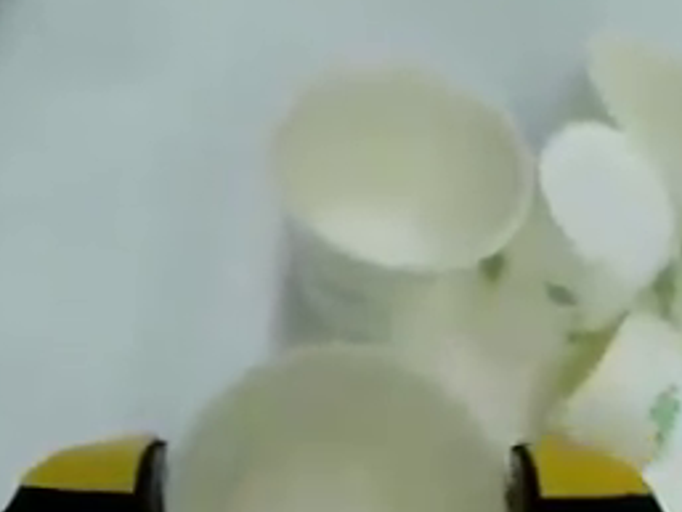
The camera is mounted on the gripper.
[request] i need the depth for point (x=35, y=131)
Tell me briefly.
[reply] Roughly 23.2cm.
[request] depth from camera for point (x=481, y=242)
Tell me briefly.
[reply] Depth: 14.2cm.
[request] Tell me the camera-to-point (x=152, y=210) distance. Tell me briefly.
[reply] The depth is 22.2cm.
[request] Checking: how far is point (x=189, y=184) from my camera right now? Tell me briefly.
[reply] Its depth is about 23.0cm.
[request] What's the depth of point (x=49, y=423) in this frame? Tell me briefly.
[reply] The depth is 18.0cm.
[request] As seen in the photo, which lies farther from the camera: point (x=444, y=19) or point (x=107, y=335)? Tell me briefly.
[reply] Point (x=444, y=19), I'd say.
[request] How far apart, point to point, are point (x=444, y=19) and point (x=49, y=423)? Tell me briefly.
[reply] I get 28.2cm.
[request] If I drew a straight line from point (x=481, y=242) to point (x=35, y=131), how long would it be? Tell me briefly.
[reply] Best guess: 20.8cm.
